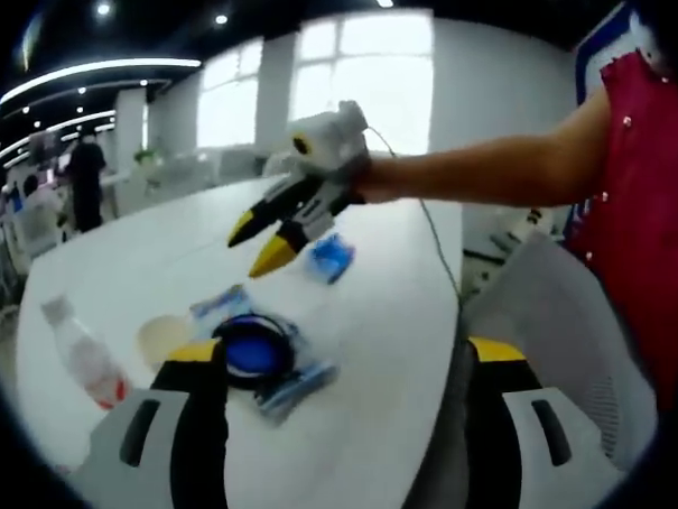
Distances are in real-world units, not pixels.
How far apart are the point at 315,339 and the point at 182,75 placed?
576.9 centimetres

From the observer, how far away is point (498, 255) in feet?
6.61

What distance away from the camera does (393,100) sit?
2088mm

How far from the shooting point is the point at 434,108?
193.6 centimetres

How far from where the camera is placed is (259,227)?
265 millimetres

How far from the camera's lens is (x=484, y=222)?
2005 millimetres

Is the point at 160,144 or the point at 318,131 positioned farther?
the point at 160,144

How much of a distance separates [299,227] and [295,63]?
3.26 metres

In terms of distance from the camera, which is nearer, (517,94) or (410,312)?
(410,312)

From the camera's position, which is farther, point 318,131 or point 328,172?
point 328,172

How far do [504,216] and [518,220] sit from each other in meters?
0.13

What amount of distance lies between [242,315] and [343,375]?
16.2 cm

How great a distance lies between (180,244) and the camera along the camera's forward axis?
527 mm

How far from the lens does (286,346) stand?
27.7cm

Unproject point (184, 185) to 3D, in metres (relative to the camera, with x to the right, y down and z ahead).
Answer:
(-1.668, -0.717, 2.081)

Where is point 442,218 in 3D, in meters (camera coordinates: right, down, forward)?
(0.407, -0.141, 0.869)

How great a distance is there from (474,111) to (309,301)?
2.44m

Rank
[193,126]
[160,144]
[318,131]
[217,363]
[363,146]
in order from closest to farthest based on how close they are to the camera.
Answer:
1. [217,363]
2. [318,131]
3. [363,146]
4. [193,126]
5. [160,144]

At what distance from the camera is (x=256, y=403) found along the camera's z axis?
0.703 ft

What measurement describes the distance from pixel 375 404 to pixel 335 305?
18.6cm

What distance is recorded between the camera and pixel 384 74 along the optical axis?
6.528ft

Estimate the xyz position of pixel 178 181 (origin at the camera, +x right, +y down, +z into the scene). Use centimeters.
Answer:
(-171.3, -75.6, 202.1)

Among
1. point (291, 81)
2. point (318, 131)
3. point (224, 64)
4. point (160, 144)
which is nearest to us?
point (318, 131)
